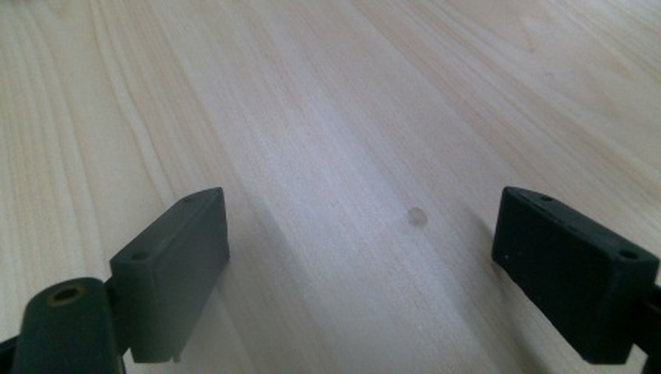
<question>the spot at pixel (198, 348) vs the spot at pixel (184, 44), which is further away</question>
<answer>the spot at pixel (184, 44)</answer>
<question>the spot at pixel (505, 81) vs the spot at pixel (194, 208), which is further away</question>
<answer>the spot at pixel (505, 81)</answer>
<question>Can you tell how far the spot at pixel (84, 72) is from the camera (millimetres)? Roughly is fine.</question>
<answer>approx. 140 millimetres</answer>
